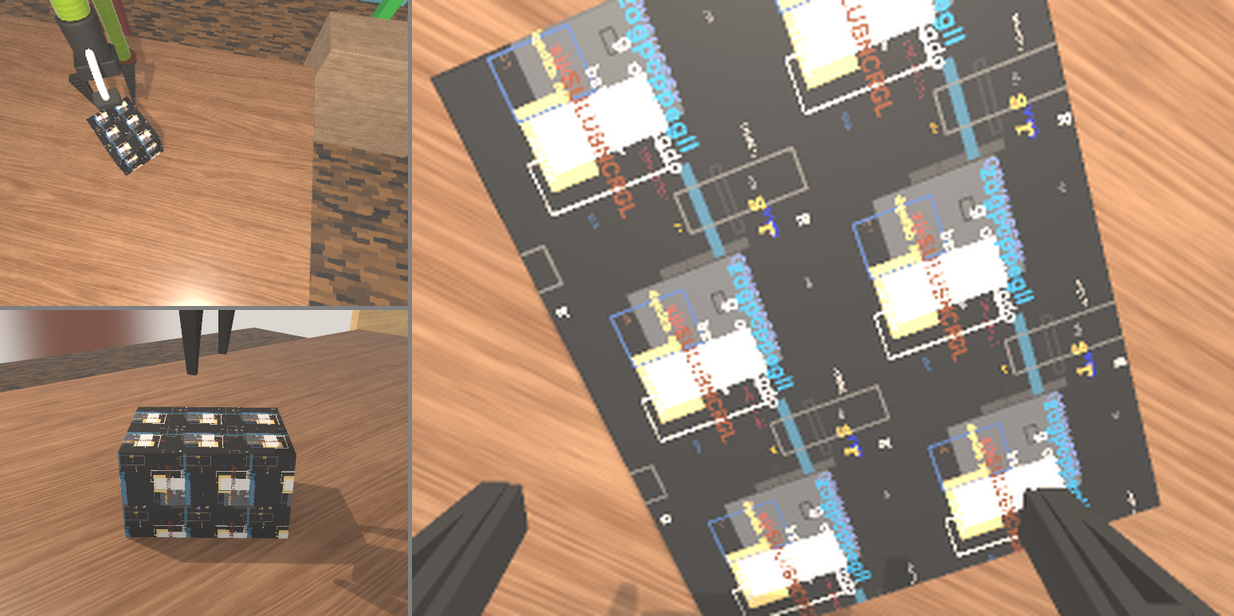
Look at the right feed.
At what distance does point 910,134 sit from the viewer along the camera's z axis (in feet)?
0.52

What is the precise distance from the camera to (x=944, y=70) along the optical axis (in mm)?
156

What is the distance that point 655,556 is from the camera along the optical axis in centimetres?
29.3

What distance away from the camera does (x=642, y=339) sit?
166mm

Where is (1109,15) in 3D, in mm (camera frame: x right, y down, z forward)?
(99, -102, 252)

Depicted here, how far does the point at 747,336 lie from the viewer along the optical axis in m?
0.17

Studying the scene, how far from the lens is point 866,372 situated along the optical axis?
174 mm

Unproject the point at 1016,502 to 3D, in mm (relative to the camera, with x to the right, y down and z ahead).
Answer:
(52, 54, 188)

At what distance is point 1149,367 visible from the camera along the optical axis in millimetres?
291

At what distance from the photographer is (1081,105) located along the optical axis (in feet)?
0.85

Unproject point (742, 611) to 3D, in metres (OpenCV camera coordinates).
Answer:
(-0.024, 0.088, 0.190)

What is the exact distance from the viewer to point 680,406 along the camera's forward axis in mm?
171
